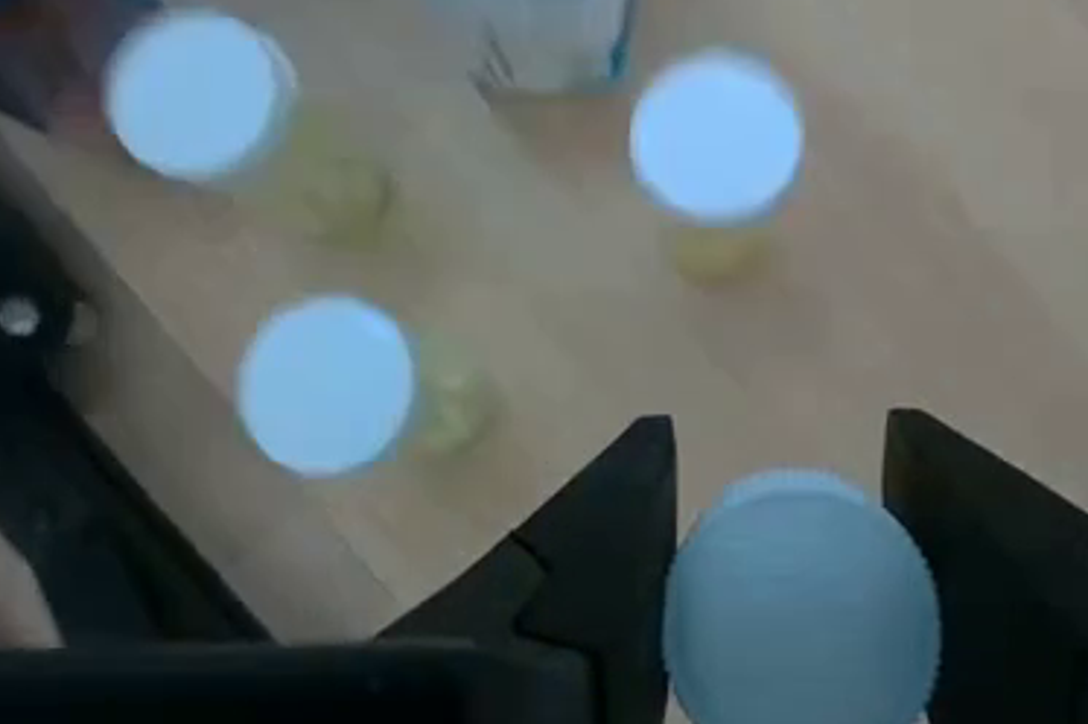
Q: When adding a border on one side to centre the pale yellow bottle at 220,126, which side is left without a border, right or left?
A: Right
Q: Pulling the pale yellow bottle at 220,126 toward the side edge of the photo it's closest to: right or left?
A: Left
